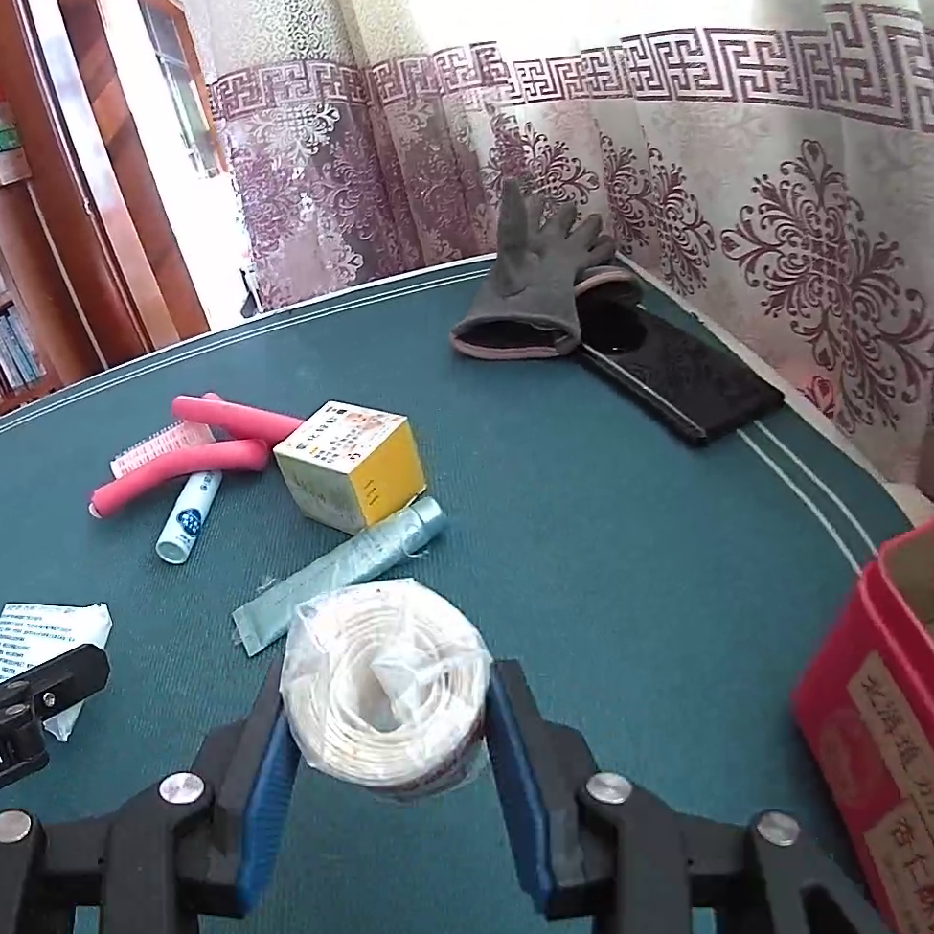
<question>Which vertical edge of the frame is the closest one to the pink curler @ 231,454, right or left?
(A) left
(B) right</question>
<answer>(A)</answer>
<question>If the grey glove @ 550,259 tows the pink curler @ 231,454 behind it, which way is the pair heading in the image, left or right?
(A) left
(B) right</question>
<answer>(B)</answer>
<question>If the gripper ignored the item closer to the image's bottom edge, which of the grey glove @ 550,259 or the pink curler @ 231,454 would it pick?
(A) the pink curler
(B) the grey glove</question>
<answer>(B)</answer>
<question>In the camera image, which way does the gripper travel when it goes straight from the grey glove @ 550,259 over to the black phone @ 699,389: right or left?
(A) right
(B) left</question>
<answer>(A)</answer>
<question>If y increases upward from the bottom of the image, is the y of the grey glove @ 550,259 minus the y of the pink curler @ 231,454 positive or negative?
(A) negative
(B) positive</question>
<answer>(B)</answer>
